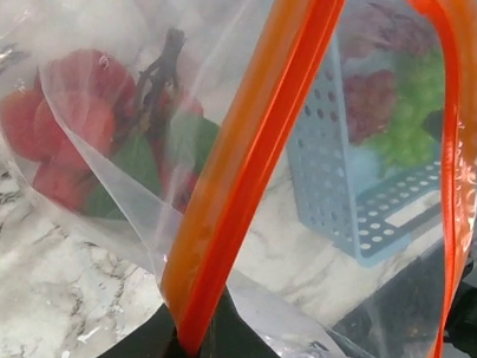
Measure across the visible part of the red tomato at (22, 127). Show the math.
Actual size ≈ 4.2 cm
Opposite edges: (18, 90), (26, 158)
Size in the image = √((26 - 18)² + (158 - 90)²) = 68 px
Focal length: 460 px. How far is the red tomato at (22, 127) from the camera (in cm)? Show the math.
Distance = focal length · actual size / size in the image = 460 · 4.2 / 68 = 28.4 cm
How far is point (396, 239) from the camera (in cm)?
40.9
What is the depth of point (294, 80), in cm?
8.5
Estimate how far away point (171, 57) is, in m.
0.33
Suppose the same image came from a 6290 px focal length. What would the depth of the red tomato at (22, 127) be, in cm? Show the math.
Distance = focal length · actual size / size in the image = 6290 · 4.2 / 68 = 388.5 cm
